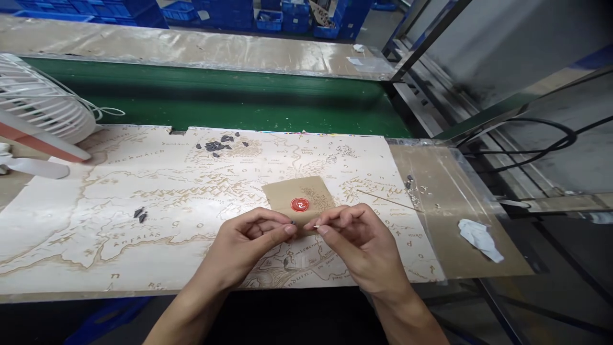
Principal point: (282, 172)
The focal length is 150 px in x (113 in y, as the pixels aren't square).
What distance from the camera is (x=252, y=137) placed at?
401 mm

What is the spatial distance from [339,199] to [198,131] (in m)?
0.417

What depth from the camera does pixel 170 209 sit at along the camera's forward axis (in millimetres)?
302

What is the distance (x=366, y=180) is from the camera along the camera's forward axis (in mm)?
366

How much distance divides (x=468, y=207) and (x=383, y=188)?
0.700ft

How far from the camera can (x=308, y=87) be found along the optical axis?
554 mm

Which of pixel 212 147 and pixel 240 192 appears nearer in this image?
pixel 240 192

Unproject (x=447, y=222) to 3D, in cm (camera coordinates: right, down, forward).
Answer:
(37.3, 15.0, 33.8)

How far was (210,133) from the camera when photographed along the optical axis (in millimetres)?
394

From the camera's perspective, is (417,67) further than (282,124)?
Yes

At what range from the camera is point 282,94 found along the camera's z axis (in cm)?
52.0

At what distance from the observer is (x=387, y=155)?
411 mm

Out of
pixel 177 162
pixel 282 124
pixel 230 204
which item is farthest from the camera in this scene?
pixel 282 124

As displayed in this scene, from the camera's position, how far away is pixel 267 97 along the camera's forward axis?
50.3 cm

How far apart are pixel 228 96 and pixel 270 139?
0.275m

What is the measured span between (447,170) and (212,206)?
0.615m

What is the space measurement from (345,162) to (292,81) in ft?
1.537

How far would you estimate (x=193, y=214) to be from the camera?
30.2 cm

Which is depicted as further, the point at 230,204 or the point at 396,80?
the point at 396,80

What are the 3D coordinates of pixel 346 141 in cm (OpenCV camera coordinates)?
(17.6, -11.5, 41.9)

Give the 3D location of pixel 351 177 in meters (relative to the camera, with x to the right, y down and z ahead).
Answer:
(0.167, 0.016, 0.368)

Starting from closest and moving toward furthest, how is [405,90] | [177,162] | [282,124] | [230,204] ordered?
1. [230,204]
2. [177,162]
3. [282,124]
4. [405,90]

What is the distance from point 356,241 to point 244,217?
0.162 m
